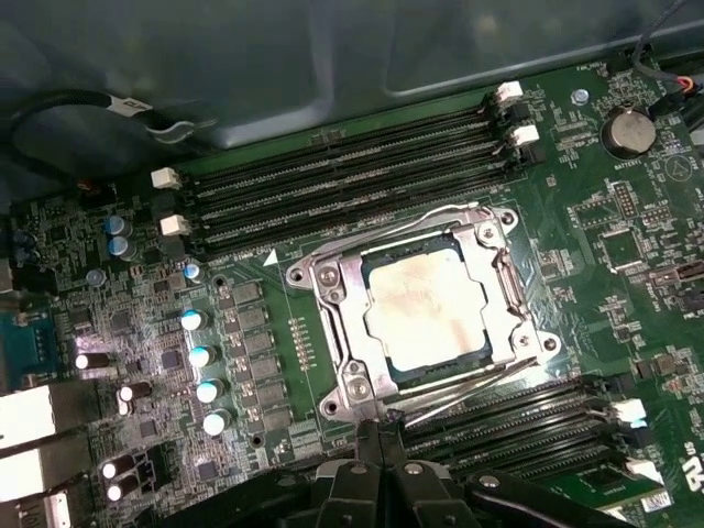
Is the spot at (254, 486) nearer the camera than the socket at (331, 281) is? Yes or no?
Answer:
yes
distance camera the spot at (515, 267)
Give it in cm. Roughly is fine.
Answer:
Maybe 19 centimetres.
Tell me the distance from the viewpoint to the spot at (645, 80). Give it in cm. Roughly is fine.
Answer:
The spot at (645, 80) sits about 20 centimetres away.
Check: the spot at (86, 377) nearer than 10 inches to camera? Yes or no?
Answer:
yes
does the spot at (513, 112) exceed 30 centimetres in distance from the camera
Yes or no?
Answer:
no
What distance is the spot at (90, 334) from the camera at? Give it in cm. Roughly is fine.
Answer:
I'd say 18 centimetres.
